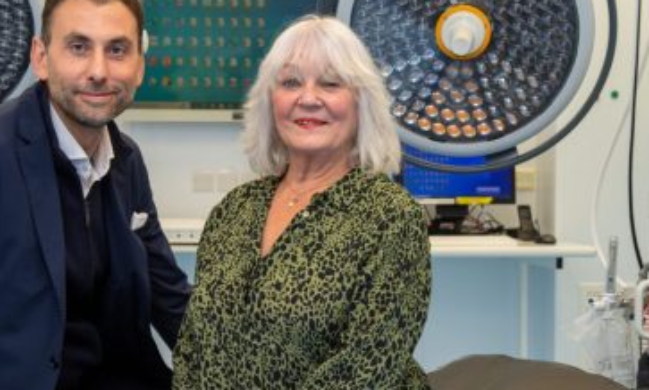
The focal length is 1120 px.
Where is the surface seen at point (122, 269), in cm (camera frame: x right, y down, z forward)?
(-38, 14, 210)

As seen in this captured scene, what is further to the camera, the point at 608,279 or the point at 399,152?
the point at 608,279

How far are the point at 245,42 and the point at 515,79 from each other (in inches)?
92.1

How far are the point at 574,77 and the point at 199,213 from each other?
2.63m

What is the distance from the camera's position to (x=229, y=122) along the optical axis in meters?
4.14

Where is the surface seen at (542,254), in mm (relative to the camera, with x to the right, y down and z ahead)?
(714, 197, 3704)

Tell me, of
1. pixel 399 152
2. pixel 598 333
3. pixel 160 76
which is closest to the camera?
pixel 399 152

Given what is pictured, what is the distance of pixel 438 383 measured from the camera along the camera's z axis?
217 cm

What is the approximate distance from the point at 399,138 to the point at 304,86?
182 millimetres

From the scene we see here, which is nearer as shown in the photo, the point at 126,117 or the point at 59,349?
the point at 59,349

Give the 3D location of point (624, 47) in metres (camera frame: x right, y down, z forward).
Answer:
(1.04, -0.51, 3.92)

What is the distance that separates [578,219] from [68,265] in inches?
93.9

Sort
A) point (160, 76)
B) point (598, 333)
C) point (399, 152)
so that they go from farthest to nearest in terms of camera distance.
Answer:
point (160, 76), point (598, 333), point (399, 152)

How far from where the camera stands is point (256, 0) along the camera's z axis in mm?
3956

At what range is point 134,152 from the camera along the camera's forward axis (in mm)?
2228

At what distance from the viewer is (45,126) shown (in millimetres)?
1966

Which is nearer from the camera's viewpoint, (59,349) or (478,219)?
(59,349)

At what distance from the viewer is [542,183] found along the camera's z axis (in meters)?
4.21

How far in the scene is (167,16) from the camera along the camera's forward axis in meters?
3.91

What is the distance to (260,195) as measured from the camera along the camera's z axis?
6.35 ft

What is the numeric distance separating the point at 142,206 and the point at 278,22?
6.07 ft

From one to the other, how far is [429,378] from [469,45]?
0.81m

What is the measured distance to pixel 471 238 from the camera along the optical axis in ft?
12.9
